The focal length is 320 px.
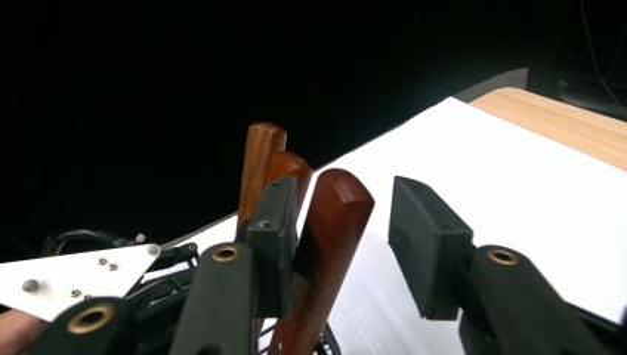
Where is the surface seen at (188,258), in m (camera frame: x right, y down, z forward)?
(-0.110, 0.071, 0.283)

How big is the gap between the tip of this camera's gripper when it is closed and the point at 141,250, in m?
0.160

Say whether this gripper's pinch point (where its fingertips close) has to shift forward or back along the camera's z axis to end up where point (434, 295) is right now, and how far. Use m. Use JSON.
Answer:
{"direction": "back", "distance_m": 0.038}

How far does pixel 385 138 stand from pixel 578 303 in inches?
10.05

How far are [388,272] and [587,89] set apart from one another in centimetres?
141.9

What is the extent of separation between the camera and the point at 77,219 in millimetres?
1006

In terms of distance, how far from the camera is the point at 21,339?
210mm

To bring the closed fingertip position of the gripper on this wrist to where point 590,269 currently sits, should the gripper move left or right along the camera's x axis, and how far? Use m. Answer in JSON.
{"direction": "right", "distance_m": 0.193}

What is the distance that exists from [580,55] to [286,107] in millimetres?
1090

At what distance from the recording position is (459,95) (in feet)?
4.110

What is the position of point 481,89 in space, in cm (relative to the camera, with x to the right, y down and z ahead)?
(67.8, -35.4, 128.9)

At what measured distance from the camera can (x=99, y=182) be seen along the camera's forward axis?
0.959 metres

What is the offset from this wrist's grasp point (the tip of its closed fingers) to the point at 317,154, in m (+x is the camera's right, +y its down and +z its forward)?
(0.006, -0.088, 1.046)

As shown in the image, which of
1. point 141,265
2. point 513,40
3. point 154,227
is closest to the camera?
point 141,265

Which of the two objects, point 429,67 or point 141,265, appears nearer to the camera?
point 141,265

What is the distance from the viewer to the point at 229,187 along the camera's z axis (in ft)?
3.660

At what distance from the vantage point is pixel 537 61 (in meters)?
1.203

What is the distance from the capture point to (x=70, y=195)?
95.4cm

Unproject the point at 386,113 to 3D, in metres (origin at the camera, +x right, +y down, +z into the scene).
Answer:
(0.269, -0.234, 1.176)

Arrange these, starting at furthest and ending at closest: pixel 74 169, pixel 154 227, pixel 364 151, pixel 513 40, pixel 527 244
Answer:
pixel 513 40 > pixel 154 227 > pixel 74 169 > pixel 364 151 > pixel 527 244

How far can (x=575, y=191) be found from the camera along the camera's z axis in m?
0.283

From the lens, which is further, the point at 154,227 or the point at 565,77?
the point at 565,77

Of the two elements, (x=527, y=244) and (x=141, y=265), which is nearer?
(x=141, y=265)

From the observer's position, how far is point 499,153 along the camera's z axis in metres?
0.342

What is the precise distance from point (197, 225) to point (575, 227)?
1.110 metres

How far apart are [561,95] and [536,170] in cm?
128.9

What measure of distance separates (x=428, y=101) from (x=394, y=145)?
3.021 ft
